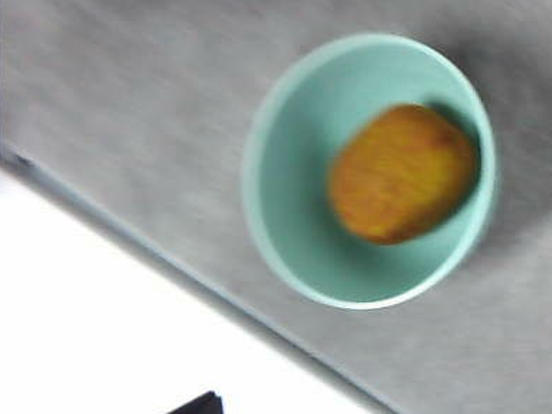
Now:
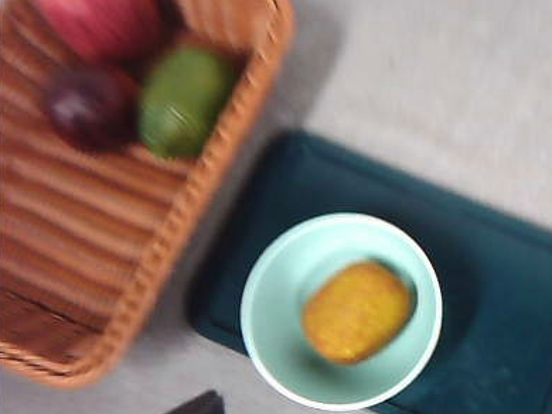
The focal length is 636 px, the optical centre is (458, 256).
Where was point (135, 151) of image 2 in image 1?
out of view
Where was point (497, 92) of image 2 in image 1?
out of view
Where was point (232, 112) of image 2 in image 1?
out of view
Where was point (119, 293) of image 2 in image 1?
out of view
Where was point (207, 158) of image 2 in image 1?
out of view
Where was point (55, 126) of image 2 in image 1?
out of view
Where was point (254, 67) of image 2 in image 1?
out of view
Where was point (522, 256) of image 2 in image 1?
out of view
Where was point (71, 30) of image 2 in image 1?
out of view
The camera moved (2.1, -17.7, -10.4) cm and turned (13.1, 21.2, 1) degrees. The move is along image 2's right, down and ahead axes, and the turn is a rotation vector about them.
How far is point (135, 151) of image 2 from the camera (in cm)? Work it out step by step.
Same point in image 1: out of view, so can't triangulate
Estimated depth ≈ 46.1 cm
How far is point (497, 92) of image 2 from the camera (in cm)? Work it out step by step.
Same point in image 1: out of view, so can't triangulate
Estimated depth ≈ 48.7 cm
